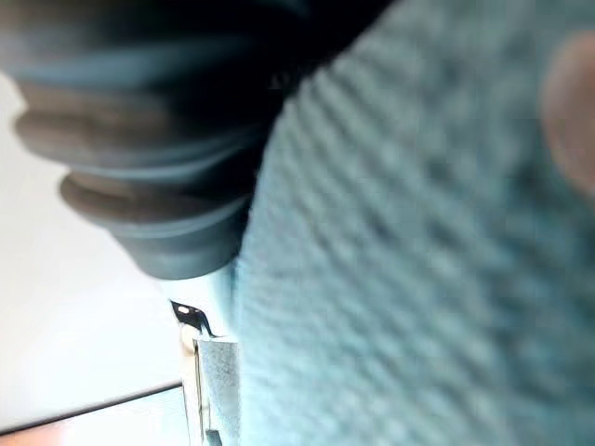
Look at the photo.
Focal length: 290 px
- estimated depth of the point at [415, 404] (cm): 4
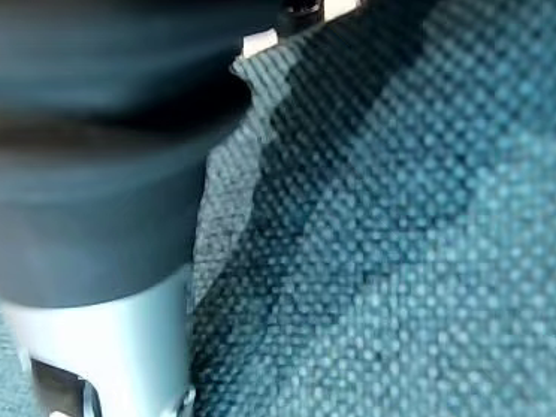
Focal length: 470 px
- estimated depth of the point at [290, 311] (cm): 8
